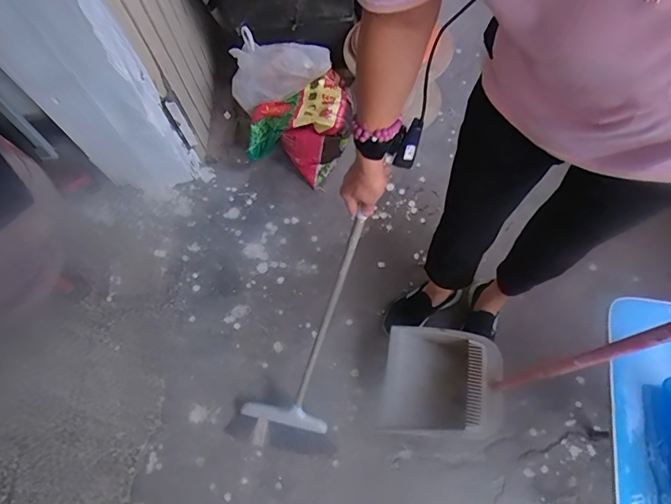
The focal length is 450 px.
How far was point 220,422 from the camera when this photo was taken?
121.3cm

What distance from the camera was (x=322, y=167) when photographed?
1.495 metres

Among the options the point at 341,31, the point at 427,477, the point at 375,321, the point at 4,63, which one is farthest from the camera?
the point at 341,31

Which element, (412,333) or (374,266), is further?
(374,266)

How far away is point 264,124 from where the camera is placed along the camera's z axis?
1.441 m

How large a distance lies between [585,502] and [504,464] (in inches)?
7.71

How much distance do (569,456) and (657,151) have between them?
90.9cm

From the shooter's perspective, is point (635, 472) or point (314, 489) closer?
point (635, 472)

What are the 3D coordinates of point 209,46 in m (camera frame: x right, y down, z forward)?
(-0.458, -0.747, 1.653)

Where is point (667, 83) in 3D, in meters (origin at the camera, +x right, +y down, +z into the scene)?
(0.241, -0.122, 0.329)

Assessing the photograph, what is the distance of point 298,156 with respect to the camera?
4.806 feet

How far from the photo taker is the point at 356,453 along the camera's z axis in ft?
3.884

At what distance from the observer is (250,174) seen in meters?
1.529

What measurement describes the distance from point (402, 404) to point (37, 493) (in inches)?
37.93

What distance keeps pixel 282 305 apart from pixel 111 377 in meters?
0.518

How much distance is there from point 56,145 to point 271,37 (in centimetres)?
78.9

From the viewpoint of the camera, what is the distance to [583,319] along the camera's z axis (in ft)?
4.256

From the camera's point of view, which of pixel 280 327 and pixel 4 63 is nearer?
pixel 4 63

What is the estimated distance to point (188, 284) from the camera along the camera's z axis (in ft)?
4.545

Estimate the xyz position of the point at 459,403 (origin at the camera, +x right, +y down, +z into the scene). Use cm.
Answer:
(29.4, 35.8, 107.3)

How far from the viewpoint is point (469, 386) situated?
104.1 cm

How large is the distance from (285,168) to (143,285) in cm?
58.8

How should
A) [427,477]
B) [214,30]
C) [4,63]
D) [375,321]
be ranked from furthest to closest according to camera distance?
[214,30]
[375,321]
[427,477]
[4,63]
